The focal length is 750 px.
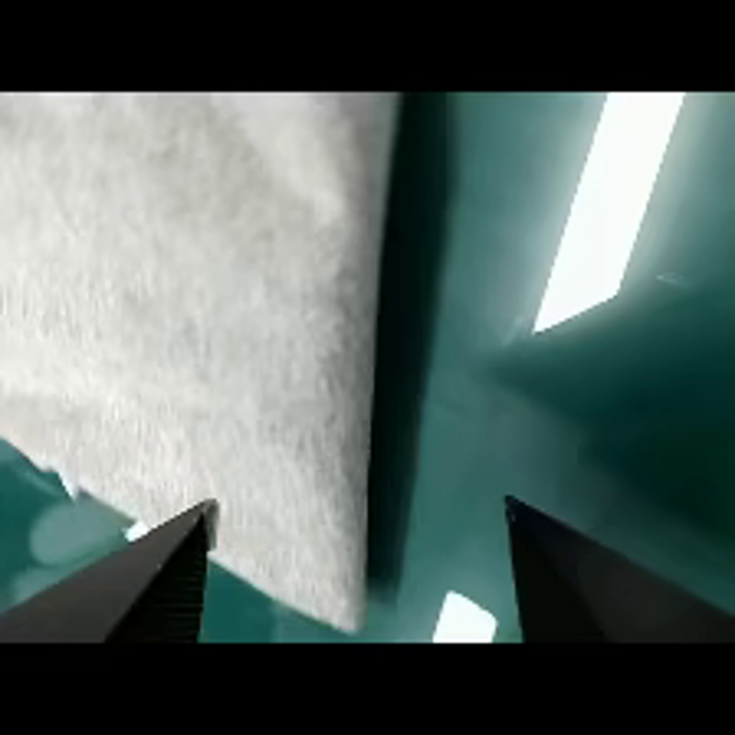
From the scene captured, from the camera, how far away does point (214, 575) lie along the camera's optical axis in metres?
0.264

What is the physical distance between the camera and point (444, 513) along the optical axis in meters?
0.185

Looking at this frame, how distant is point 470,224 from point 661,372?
47mm

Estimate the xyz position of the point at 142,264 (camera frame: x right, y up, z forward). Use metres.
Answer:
(-0.048, 0.039, 0.206)

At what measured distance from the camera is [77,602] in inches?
4.52

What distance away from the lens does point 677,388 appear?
0.461ft

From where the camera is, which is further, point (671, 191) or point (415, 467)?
point (415, 467)

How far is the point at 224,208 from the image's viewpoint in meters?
0.181

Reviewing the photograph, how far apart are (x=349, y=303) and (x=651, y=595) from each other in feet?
0.276

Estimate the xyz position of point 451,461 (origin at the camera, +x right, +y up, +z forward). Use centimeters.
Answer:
(3.1, -1.3, 17.9)

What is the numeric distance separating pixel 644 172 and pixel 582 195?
1.1 cm

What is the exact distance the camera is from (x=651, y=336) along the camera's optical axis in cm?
14.1

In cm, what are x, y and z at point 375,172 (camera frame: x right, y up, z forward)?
(1.2, 4.9, 15.5)

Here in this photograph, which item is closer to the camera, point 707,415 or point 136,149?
point 707,415

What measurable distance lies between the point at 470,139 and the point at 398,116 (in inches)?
0.60

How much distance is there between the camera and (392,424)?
0.187 metres

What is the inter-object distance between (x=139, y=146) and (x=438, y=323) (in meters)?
0.091

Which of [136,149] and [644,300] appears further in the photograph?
[136,149]

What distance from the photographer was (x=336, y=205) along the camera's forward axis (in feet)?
0.524

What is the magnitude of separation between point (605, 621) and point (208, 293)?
121mm

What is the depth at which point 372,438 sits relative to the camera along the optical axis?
7.57 inches
